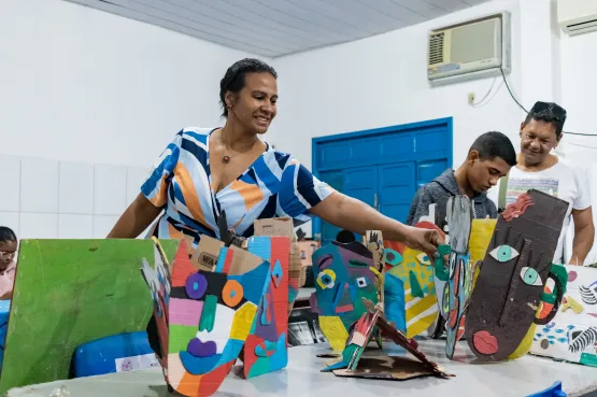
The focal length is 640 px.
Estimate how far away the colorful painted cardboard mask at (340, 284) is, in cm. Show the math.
Edges: (341, 230), (341, 352)
Actual size ≈ 25.2 cm
Apparent size = 352 − 230 = 122 px
Depth = focal length × actual size ÷ apparent size = 640 × 25.2 ÷ 122 = 132.2 cm
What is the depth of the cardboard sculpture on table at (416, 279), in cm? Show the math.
Edges: (416, 223), (412, 337)
Actual size ≈ 26.6 cm
Apparent size = √((416 − 412)² + (337 − 223)²) = 114 px
Depth = focal length × actual size ÷ apparent size = 640 × 26.6 ÷ 114 = 149.3 cm
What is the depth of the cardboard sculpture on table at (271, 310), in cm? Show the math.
Edges: (266, 236), (264, 374)
Actual size ≈ 24.7 cm
Apparent size = √((266 − 264)² + (374 − 236)²) = 138 px
Depth = focal length × actual size ÷ apparent size = 640 × 24.7 ÷ 138 = 114.6 cm
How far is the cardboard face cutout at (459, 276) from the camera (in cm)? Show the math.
Edges: (462, 194), (451, 359)
Actual size ≈ 32.6 cm
Apparent size = √((462 − 451)² + (359 − 194)²) = 165 px
Depth = focal length × actual size ÷ apparent size = 640 × 32.6 ÷ 165 = 126.4 cm
